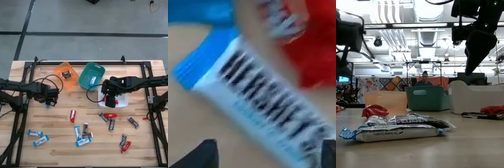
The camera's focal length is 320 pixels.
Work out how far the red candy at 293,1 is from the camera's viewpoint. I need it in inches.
4.7 in

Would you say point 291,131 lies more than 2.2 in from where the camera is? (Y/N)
Y

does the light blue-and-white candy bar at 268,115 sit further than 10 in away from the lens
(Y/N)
N

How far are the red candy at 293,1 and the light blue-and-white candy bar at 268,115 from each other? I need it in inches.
1.8 in

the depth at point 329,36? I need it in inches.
4.8 in

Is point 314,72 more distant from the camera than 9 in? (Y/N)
N

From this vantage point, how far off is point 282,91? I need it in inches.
5.2 in

